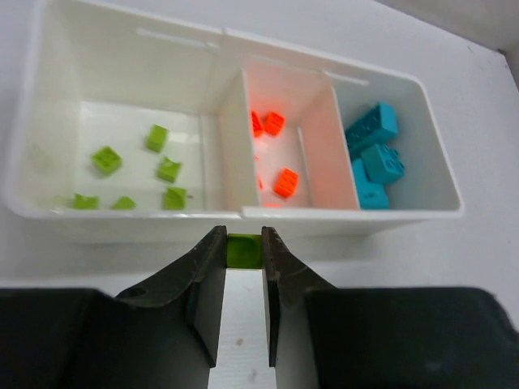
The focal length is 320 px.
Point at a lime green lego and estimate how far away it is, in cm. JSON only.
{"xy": [244, 247], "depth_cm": 14.2}
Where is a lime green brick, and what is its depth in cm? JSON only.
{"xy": [82, 202], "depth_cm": 22.9}
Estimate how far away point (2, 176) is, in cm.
22.3
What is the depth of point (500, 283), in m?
0.39
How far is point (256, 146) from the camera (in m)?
0.31
